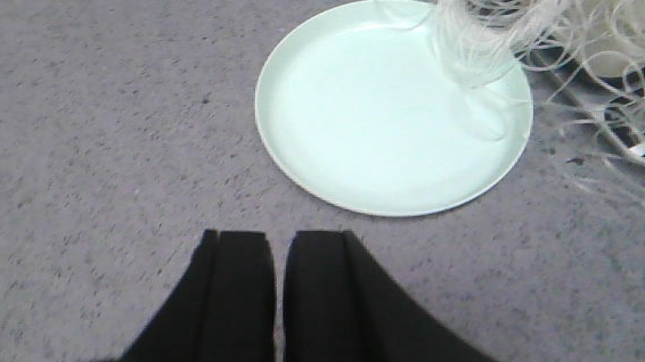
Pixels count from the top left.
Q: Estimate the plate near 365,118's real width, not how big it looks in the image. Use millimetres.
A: Approx. 182 millimetres.
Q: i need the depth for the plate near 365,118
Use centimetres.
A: Approx. 39.5 centimetres.
